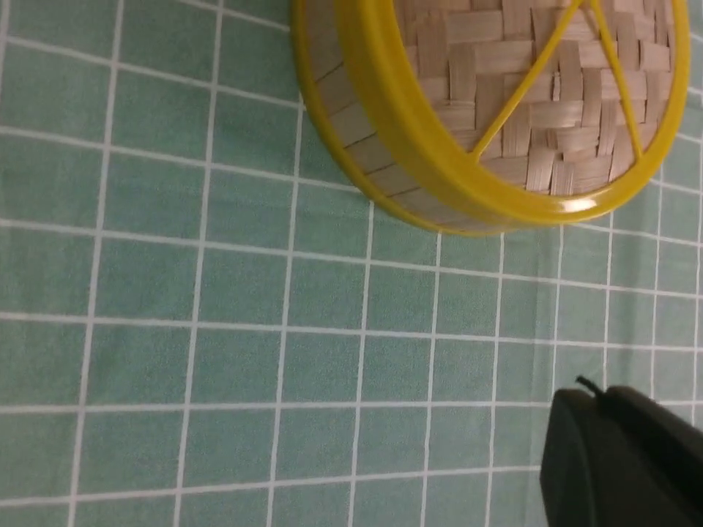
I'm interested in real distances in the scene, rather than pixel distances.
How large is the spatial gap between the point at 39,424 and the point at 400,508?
19.8 centimetres

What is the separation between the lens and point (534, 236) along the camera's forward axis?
432 millimetres

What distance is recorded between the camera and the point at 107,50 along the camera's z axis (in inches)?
12.14

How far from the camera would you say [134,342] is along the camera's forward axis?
1.011 ft

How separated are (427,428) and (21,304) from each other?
0.227 metres

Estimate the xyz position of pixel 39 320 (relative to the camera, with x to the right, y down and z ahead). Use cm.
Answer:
(-13.8, 2.5, 28.9)

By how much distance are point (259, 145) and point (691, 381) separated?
1.223ft

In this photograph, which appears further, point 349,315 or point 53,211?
point 349,315

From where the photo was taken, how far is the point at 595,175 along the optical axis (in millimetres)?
335

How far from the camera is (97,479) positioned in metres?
0.298

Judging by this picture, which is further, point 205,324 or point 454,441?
point 454,441

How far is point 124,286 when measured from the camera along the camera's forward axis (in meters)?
0.307

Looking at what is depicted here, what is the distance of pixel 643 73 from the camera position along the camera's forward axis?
346mm

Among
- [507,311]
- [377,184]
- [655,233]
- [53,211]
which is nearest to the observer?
[53,211]

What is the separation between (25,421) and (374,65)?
8.54 inches

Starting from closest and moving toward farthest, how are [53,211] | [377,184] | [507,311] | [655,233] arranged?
[53,211] → [377,184] → [507,311] → [655,233]

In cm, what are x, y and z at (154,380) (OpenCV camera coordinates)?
(-9.4, 5.6, 31.2)

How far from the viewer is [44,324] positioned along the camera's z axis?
0.290 metres

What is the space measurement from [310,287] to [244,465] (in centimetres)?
9.7

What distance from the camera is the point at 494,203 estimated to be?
31.3 centimetres

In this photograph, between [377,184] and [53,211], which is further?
[377,184]

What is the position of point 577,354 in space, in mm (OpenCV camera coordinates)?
(151, 61, 446)

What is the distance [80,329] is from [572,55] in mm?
261
